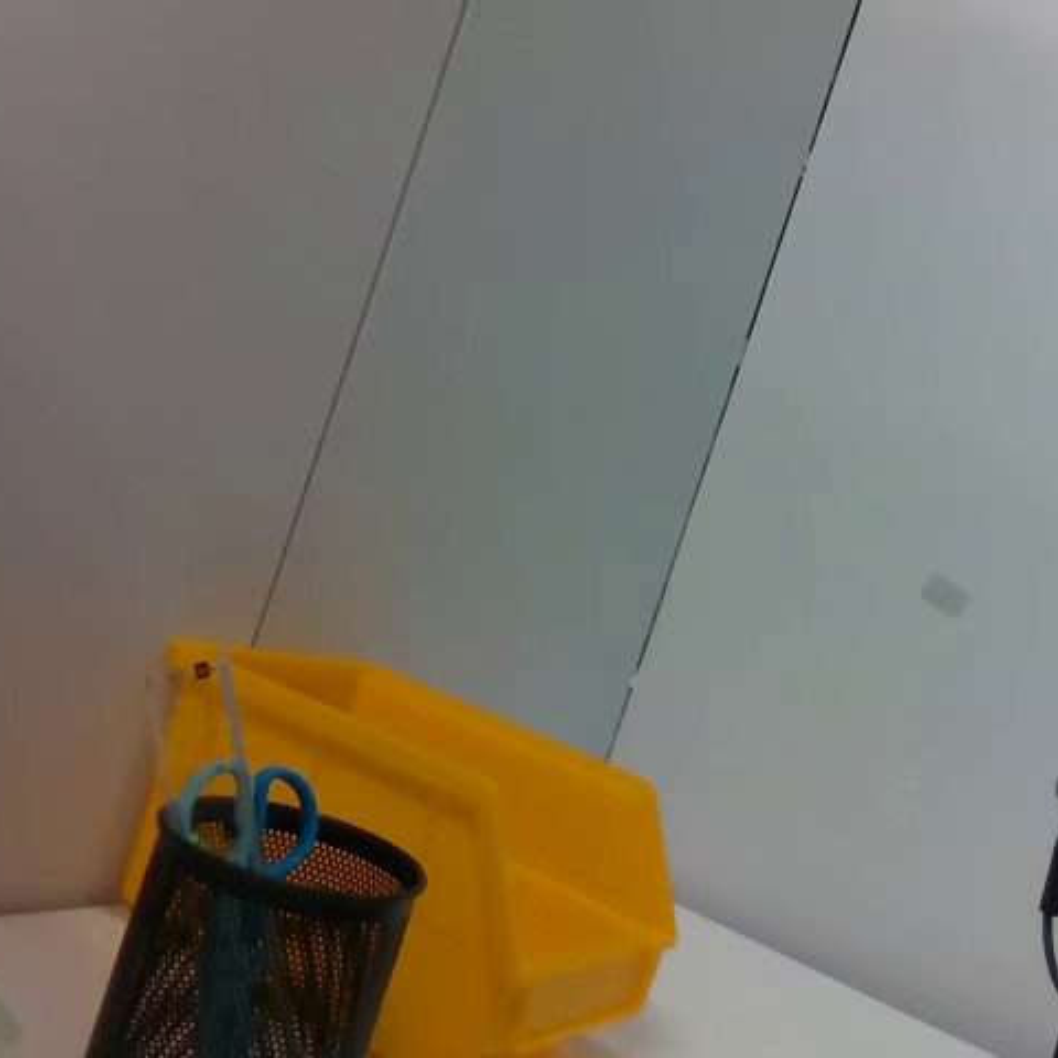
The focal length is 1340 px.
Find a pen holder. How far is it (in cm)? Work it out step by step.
Location: (239, 964)
Opposite edges: (131, 913), (384, 990)
Span in the image = √((384 - 131)² + (990 - 913)²) = 264 px
Actual span ≈ 7.7 cm
Distance from the camera = focal length · actual span / span in the image = 1340 · 7.7 / 264 = 39.1 cm
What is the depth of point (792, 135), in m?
0.972
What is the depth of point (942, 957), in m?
0.884
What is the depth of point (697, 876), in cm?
95.9
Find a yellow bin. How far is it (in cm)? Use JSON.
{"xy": [558, 825], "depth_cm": 64.1}
